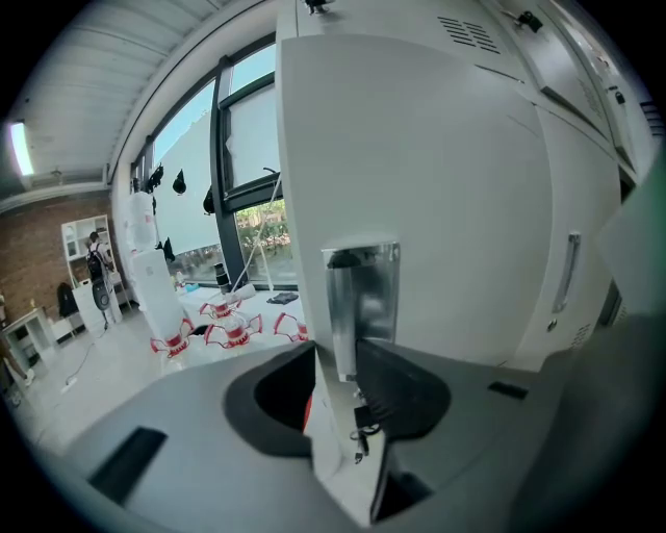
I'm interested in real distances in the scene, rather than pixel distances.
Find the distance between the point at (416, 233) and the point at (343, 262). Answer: 49 millimetres
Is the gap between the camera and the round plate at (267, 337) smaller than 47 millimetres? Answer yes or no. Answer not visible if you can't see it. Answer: not visible
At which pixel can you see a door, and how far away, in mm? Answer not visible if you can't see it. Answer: (437, 188), 83 millimetres
